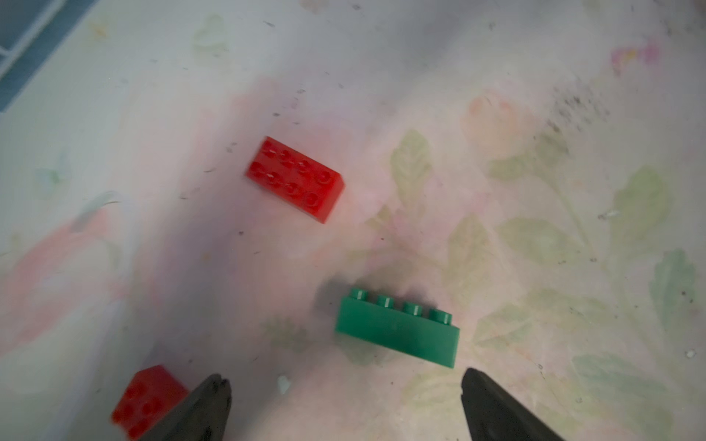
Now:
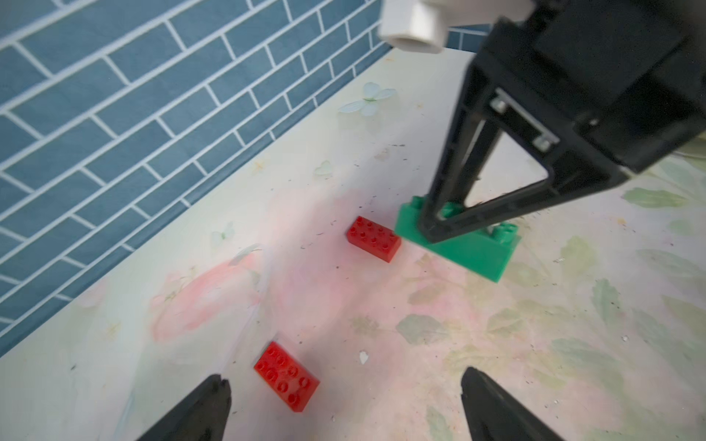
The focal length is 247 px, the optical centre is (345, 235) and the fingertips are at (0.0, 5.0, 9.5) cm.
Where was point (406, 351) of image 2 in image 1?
[347, 376]
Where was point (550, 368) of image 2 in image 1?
[563, 401]
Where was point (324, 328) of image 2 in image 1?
[224, 337]
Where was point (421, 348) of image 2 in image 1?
[370, 370]
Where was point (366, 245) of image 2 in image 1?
[282, 194]
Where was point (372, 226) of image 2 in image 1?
[289, 160]
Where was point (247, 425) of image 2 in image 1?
out of view
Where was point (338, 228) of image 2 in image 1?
[240, 159]
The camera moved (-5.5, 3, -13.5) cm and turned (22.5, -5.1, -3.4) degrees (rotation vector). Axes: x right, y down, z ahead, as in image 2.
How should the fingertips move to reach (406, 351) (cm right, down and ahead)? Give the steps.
Same point in image 1: (347, 376)
Lens distortion: small
Without the rotation = (347, 376) rotated by (-22.5, 5.1, 3.4) degrees = (359, 555)
Shift in y = 555 - 351 = 204 px
Pixels from centre = 555 - 235 = 320 px
Depth = (focal length · move down - pixels from centre · move ahead) / shift = (247 · 3 - 320 · (-13.5)) / 204 = (741 - (-4320)) / 204 = 5061 / 204 = 24.8 cm
Right of the camera ≈ 6.1 cm
Down from the camera ≈ 10.9 cm
Offset = (right, down, depth) - fingertips = (6.1, 10.9, 24.8) - (0.0, 5.0, 9.5) = (6.1, 5.9, 15.3) cm
Is that point where the fingertips would close? no
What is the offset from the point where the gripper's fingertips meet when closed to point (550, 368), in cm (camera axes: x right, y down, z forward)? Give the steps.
Same point in image 1: (563, 401)
Lens distortion: small
Without the rotation = (563, 401) rotated by (-22.5, 5.1, 3.4) degrees = (730, 679)
Shift in y = 679 - 368 = 311 px
Pixels from centre = 679 - 235 = 444 px
Depth = (focal length · move down - pixels from centre · move ahead) / shift = (247 · 3 - 444 · (-13.5)) / 311 = (741 - (-5994)) / 311 = 6735 / 311 = 21.7 cm
Right of the camera ≈ 18.1 cm
Down from the camera ≈ 10.8 cm
Offset = (right, down, depth) - fingertips = (18.1, 10.8, 21.7) - (0.0, 5.0, 9.5) = (18.1, 5.8, 12.2) cm
Is that point where the fingertips would close? no
